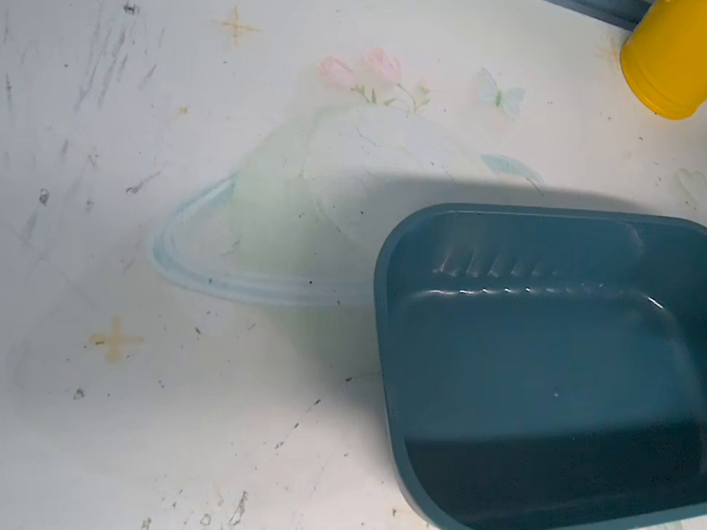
The camera sees pixel column 237, row 483 at a depth of 26 centimeters.
Going straight from pixel column 113, row 156 to pixel column 606, row 133 covers 36 centimeters.
Looking through the camera, pixel column 444, row 192 is about 36 centimeters away.
The straight-line distance between pixel column 353, row 495 and pixel column 237, row 483 is 6 centimeters.
In this image, the depth of pixel column 606, row 133 is roughly 41 centimeters.
Pixel column 444, row 192 and pixel column 11, row 22 are 27 centimeters apart.
In this image, the depth of pixel column 113, row 156 is roughly 33 centimeters.
Of pixel column 639, row 11 and pixel column 11, row 22, the one nearer the lens is pixel column 11, row 22.
